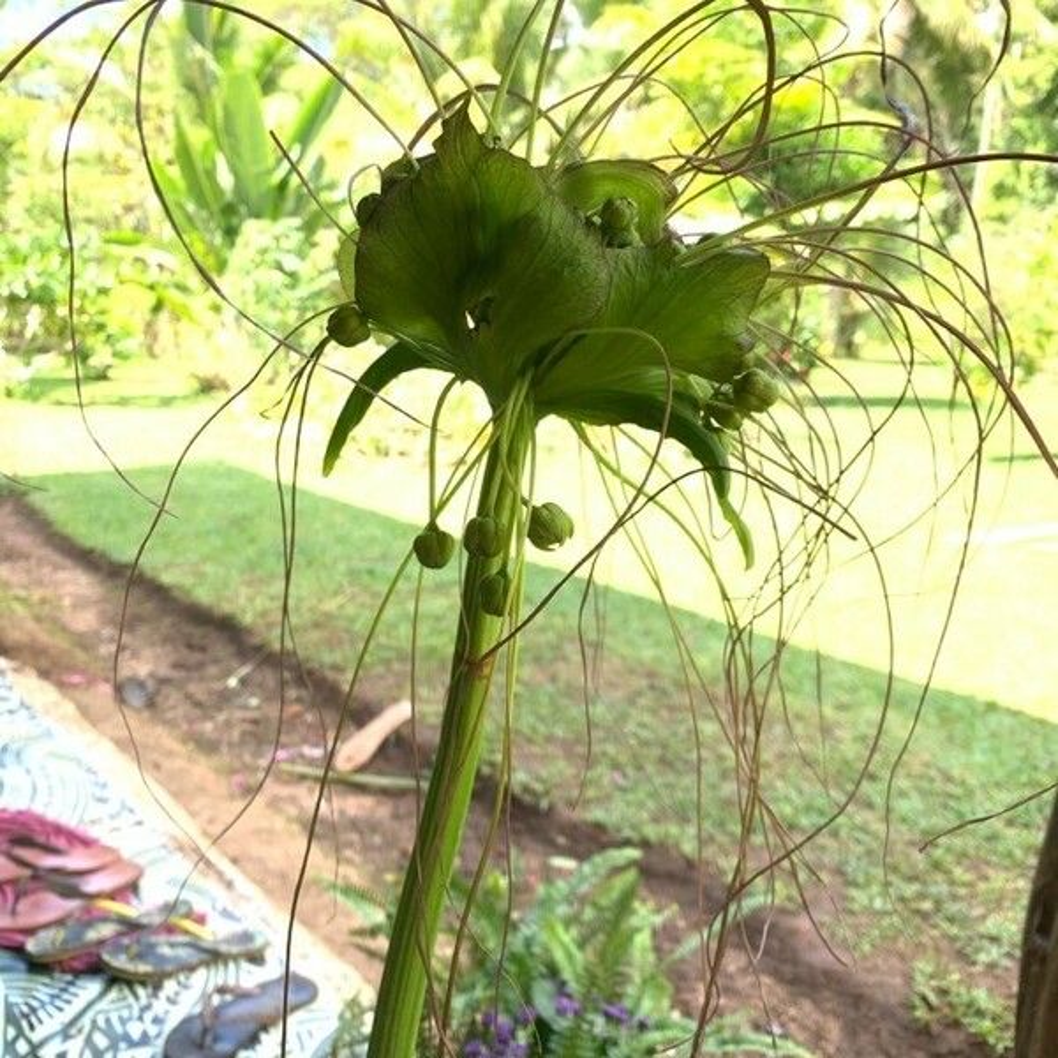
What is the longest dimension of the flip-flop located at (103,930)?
0.221 meters
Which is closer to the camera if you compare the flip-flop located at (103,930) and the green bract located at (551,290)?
the green bract
